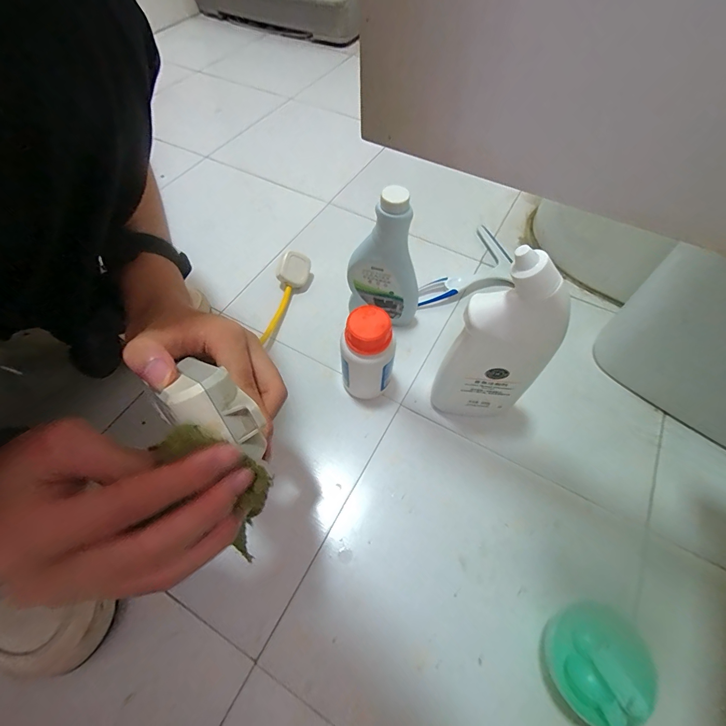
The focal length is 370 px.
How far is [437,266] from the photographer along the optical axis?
64.3 centimetres

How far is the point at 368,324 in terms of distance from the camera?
0.382 meters

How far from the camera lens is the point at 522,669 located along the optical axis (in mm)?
336

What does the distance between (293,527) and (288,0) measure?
1476mm

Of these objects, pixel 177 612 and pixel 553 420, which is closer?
pixel 177 612

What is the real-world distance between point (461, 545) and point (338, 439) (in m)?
0.177

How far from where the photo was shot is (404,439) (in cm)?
45.1

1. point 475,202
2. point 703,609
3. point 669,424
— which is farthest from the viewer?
point 475,202

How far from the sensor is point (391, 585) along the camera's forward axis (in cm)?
37.0

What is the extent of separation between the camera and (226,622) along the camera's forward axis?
1.160 ft

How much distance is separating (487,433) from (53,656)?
463 millimetres

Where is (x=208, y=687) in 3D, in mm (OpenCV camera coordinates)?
(-138, 291, 328)

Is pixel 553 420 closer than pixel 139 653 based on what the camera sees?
No

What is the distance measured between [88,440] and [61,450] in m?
0.011

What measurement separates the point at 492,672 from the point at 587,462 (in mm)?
250

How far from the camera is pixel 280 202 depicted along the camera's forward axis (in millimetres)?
701

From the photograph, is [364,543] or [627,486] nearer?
[364,543]

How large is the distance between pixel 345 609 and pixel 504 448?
0.250 meters

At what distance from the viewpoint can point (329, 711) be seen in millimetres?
322

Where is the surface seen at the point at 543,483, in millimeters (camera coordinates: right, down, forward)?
(212, 141, 429)

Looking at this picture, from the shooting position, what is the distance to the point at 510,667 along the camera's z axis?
33.7cm

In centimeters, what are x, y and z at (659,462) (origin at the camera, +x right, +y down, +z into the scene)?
(36.5, 12.3, 45.0)

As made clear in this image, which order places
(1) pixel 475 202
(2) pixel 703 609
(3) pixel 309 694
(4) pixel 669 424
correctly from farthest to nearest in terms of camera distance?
1. (1) pixel 475 202
2. (4) pixel 669 424
3. (2) pixel 703 609
4. (3) pixel 309 694
